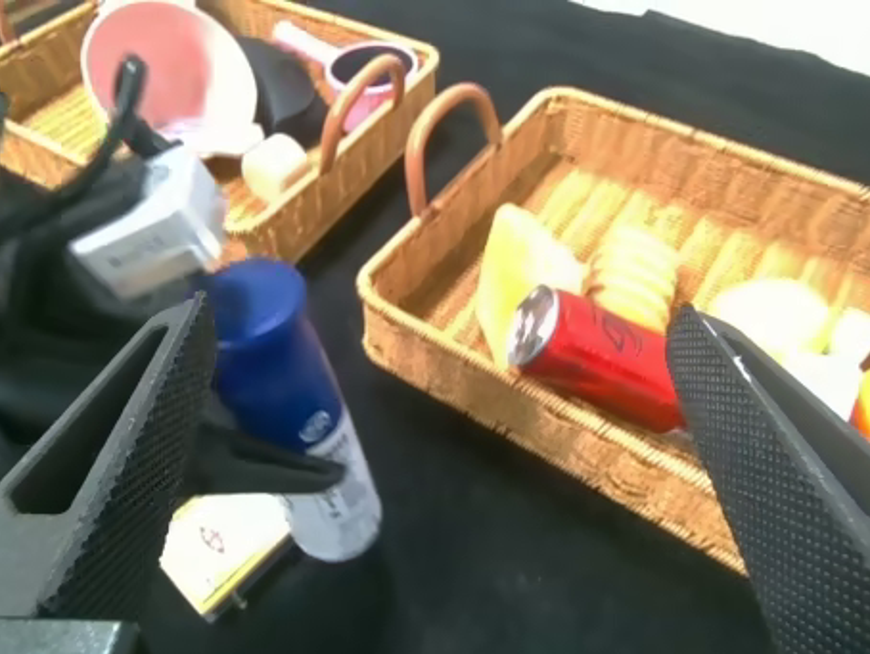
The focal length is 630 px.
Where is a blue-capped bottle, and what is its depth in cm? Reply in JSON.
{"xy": [276, 386], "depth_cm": 24.2}
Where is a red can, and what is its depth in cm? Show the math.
Position in the image: (579, 348)
Opposite edges: (586, 400), (620, 318)
Size in the image = √((620 − 586)² + (400 − 318)²) = 89 px
Physical size ≈ 5.0 cm
Depth = focal length × physical size ÷ size in the image = 630 × 5.0 ÷ 89 = 35.4 cm
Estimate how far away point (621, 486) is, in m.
0.376
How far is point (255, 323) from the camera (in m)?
0.226
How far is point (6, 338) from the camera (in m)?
0.217
